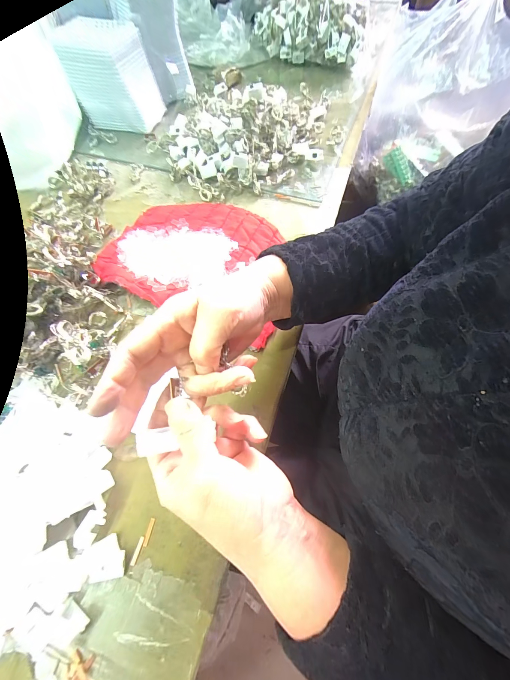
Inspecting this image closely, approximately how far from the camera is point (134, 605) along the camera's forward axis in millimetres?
227

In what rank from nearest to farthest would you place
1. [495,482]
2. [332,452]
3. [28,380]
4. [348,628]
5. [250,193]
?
[495,482]
[348,628]
[28,380]
[332,452]
[250,193]

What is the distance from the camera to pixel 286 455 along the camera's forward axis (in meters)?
0.402

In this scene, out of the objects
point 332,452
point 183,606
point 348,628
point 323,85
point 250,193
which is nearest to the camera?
point 348,628

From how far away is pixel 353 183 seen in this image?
0.697 m

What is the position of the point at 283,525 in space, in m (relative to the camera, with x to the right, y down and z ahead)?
(0.018, 0.117, 0.168)

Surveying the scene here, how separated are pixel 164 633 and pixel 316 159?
62.6 cm

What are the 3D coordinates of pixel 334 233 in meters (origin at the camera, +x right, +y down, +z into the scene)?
(0.079, -0.106, 0.265)

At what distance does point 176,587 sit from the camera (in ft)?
0.755

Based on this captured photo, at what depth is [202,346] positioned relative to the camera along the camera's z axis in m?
0.181

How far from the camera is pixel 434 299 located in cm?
16.3

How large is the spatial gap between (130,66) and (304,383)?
0.647m

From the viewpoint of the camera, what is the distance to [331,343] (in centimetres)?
42.4

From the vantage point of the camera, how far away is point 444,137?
584mm

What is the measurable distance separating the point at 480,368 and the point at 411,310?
0.171 ft

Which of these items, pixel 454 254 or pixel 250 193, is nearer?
pixel 454 254

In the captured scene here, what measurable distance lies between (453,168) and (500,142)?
4.7 cm

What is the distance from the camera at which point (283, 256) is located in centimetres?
23.5

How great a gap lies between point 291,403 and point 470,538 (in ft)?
0.981

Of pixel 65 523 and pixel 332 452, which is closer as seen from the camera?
pixel 65 523

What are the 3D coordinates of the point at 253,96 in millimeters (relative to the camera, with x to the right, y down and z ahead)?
(-2, -394, 432)

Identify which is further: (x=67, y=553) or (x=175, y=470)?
(x=67, y=553)

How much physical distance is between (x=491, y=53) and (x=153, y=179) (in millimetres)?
595
